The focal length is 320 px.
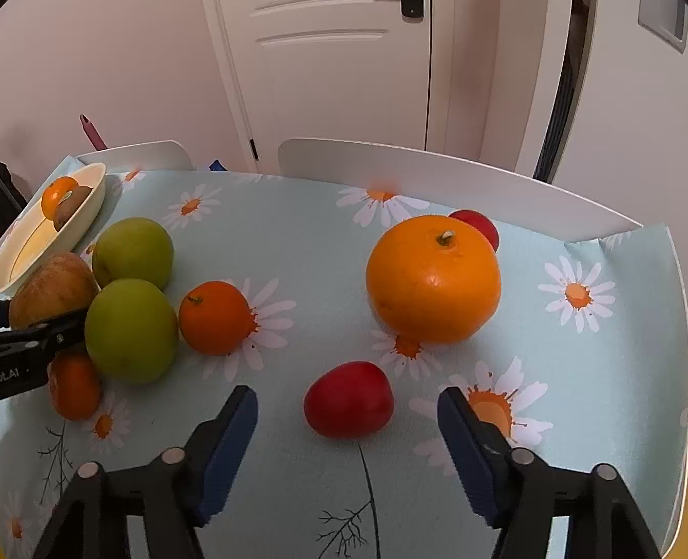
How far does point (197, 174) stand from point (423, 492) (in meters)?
0.298

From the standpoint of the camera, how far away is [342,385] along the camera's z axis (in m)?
0.112

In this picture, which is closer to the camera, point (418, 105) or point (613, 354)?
point (613, 354)

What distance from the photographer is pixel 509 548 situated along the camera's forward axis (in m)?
0.038

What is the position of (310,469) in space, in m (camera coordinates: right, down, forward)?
(-0.014, 0.078, 0.113)

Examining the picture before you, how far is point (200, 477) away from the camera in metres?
0.061

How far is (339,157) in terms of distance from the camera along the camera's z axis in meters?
0.209

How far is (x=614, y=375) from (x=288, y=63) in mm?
1230

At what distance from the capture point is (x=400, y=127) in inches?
40.14

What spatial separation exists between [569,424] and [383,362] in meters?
0.099

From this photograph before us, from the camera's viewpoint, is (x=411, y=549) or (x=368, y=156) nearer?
(x=411, y=549)

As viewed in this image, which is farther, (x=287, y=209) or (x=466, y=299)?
(x=287, y=209)

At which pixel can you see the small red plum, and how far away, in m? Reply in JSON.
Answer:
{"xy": [349, 400], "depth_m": 0.108}

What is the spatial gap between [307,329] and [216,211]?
0.131 m

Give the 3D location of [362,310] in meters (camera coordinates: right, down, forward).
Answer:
(0.009, 0.016, 0.160)

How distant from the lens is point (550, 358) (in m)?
0.132

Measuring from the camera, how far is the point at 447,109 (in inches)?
35.26

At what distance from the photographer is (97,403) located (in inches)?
4.96
